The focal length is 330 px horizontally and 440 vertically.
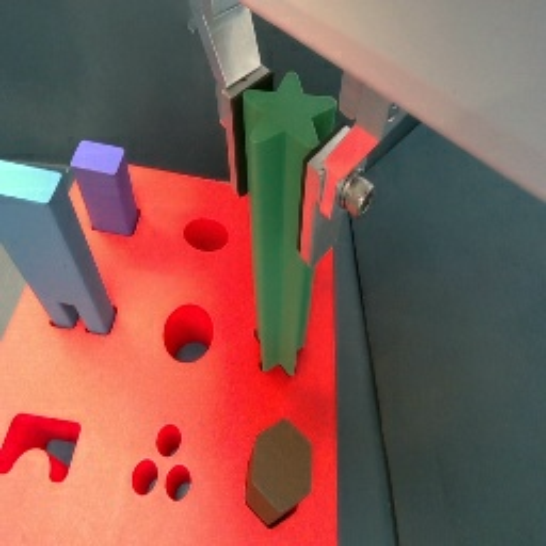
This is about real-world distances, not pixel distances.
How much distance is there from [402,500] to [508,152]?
23.8 cm

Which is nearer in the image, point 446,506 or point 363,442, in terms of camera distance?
point 446,506

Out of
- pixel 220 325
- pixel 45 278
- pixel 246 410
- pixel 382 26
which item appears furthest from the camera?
pixel 220 325

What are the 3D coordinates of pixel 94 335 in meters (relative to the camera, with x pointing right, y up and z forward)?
(-0.120, -0.033, 0.231)

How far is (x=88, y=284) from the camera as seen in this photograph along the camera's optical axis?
19.8 centimetres

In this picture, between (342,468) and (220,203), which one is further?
(220,203)

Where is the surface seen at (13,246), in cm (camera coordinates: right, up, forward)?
(-13.5, 1.1, 17.5)

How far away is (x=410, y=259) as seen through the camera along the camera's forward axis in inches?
11.93

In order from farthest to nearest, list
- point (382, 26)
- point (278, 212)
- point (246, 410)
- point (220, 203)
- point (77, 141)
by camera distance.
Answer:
1. point (77, 141)
2. point (220, 203)
3. point (246, 410)
4. point (278, 212)
5. point (382, 26)

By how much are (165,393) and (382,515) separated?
176mm

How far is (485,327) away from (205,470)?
0.212 m

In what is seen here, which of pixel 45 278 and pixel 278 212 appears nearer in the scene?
pixel 278 212

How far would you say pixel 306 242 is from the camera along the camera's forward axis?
0.130m

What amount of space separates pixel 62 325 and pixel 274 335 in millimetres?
148

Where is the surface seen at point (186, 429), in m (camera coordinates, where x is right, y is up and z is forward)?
(-0.051, -0.076, 0.213)

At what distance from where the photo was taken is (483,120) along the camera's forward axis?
63mm

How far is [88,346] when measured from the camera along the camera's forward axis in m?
0.228

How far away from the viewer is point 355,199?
0.105 metres

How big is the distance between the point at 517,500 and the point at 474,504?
0.024 metres

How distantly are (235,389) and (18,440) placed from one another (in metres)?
0.139

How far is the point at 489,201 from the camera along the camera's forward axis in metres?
0.269

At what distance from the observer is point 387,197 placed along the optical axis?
34.3 cm

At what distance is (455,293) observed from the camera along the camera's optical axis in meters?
0.266
